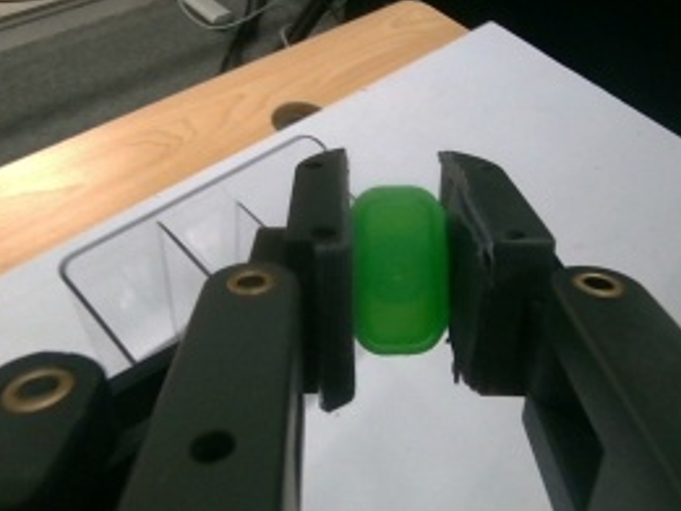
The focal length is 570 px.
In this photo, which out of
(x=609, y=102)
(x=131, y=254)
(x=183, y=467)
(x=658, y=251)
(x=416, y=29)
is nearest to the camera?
(x=183, y=467)

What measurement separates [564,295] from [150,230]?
19.3cm

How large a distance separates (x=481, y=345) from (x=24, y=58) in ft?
5.502

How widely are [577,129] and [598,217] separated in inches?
4.06

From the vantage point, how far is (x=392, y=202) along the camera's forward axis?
103mm

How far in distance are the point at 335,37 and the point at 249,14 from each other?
1.255 metres

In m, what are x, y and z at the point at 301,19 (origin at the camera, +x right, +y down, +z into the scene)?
(-0.101, -0.619, 1.481)

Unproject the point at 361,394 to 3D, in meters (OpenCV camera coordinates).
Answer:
(0.011, 0.075, 0.303)

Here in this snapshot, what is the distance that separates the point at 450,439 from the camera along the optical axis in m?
0.294

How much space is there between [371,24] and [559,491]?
0.567 m

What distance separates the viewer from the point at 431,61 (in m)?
0.513

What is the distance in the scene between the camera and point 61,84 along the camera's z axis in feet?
4.629

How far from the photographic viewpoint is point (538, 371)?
83mm

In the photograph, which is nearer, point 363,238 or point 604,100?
point 363,238

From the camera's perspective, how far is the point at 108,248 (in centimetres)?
22.3

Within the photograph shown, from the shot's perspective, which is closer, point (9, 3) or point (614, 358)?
point (614, 358)

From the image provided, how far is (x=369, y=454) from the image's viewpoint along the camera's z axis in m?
0.284

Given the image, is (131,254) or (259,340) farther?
(131,254)

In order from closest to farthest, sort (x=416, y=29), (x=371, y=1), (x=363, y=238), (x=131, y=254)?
(x=363, y=238) → (x=131, y=254) → (x=416, y=29) → (x=371, y=1)

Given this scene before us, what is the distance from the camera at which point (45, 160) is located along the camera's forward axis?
405 millimetres

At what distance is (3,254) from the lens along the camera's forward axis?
35.1cm

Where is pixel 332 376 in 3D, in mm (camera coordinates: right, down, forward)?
(-1, 19, 89)

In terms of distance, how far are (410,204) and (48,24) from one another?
1.779m
